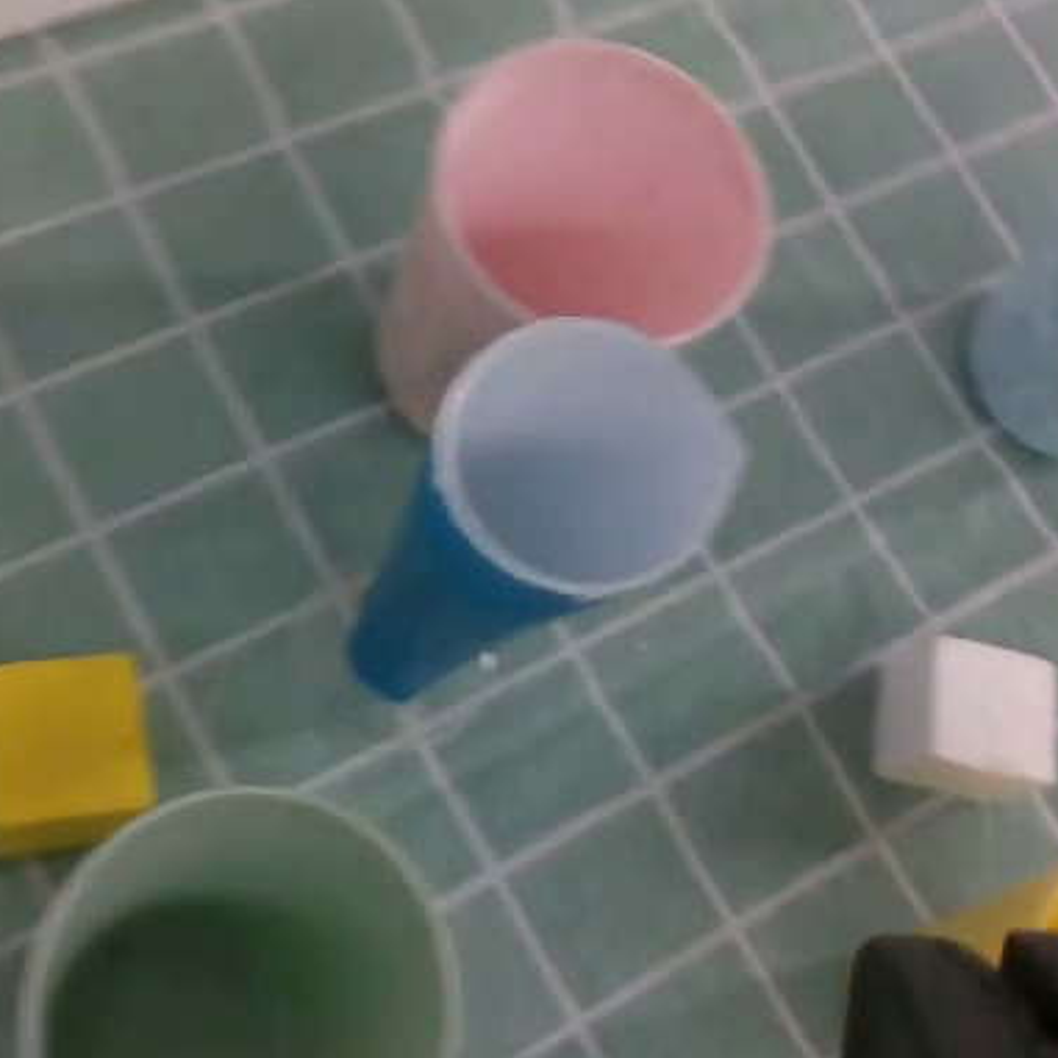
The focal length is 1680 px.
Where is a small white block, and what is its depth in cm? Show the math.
Pixel: (967, 712)
Edges: (961, 795), (975, 642)
Apparent size = sqrt((975 - 961)**2 + (795 - 642)**2) = 154 px
Actual size ~ 4.0 cm
Depth = focal length * actual size / apparent size = 1680 * 4.0 / 154 = 43.6 cm
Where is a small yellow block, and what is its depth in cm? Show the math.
Pixel: (62, 762)
Edges: (52, 662), (67, 848)
Apparent size = sqrt((67 - 52)**2 + (848 - 662)**2) = 187 px
Actual size ~ 4.2 cm
Depth = focal length * actual size / apparent size = 1680 * 4.2 / 187 = 37.7 cm
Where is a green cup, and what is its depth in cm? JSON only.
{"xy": [240, 1020], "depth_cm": 38.8}
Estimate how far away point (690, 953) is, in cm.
42.3
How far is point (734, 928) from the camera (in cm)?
42.8
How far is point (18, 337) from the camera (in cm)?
43.9
